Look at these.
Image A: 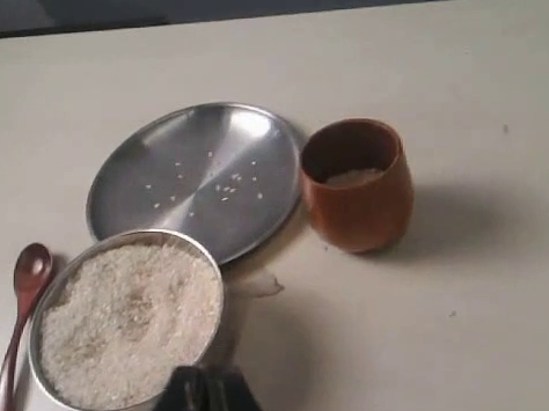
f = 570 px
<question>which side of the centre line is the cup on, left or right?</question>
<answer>right</answer>
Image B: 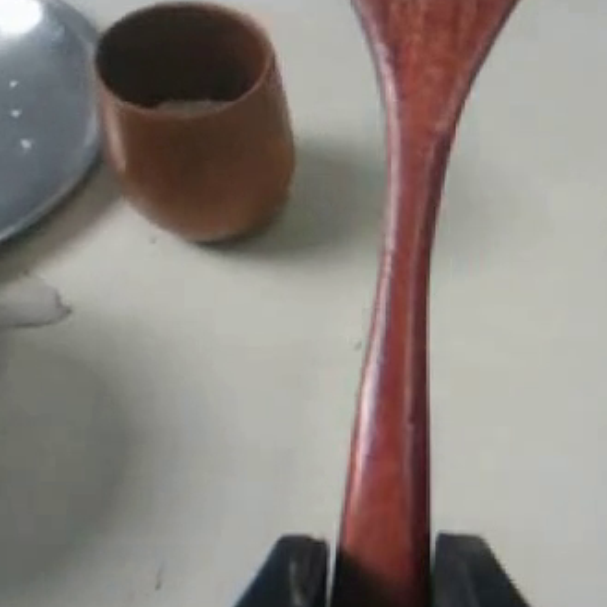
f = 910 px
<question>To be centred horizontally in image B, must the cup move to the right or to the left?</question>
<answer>right</answer>
